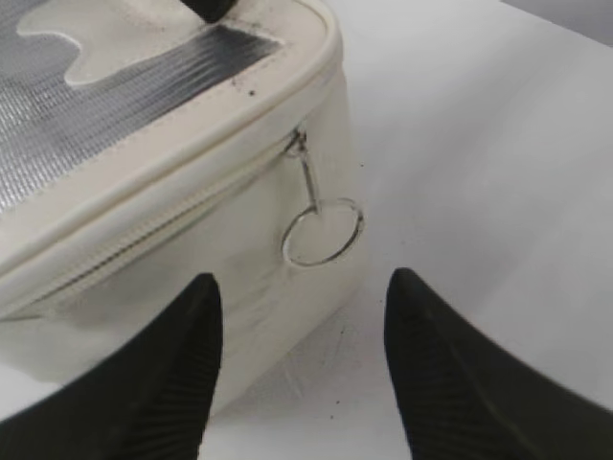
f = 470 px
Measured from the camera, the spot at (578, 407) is 6.5cm away.
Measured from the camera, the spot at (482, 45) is 32.7cm away.
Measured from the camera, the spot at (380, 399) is 20.4cm away.
